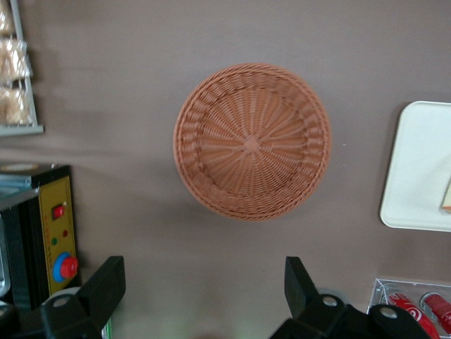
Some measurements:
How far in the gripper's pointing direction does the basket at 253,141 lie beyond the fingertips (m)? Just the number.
0.403

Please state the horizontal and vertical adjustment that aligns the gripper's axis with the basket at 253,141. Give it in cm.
6.7 right, then 5.0 up

